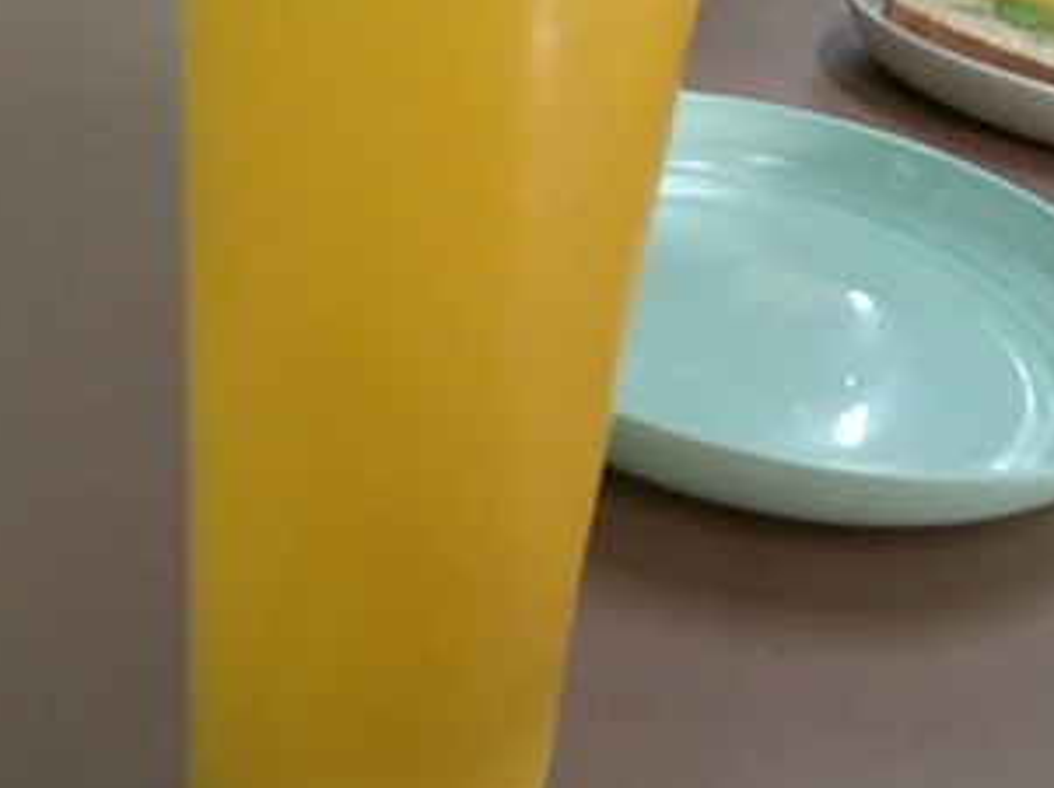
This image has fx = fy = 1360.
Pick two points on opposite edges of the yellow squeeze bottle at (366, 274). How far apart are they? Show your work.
Real span ≈ 4.3 cm
Edges: (187, 274), (635, 274)
Apparent span = 635 - 187 = 448 px
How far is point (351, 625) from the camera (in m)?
0.141
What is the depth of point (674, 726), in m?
0.224
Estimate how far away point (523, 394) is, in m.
0.128
